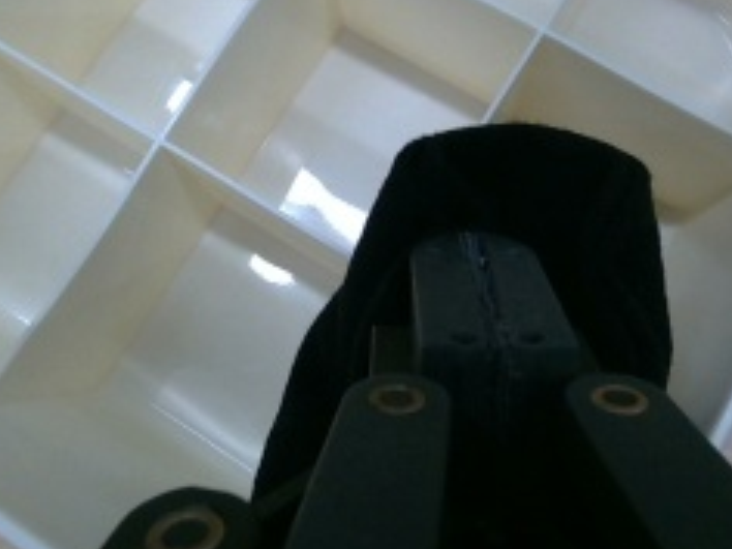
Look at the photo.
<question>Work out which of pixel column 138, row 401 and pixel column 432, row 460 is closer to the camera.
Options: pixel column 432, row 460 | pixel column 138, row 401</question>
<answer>pixel column 432, row 460</answer>
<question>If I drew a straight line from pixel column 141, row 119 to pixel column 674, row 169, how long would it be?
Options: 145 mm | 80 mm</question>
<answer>145 mm</answer>
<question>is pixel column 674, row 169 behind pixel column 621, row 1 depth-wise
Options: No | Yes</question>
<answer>No</answer>
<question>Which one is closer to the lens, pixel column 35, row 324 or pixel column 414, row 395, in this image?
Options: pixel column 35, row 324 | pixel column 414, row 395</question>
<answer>pixel column 414, row 395</answer>
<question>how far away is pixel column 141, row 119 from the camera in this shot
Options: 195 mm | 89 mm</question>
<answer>195 mm</answer>
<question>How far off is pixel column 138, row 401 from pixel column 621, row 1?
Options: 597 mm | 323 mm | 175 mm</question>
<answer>175 mm</answer>
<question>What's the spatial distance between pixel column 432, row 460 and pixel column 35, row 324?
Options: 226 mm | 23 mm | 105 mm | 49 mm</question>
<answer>105 mm</answer>
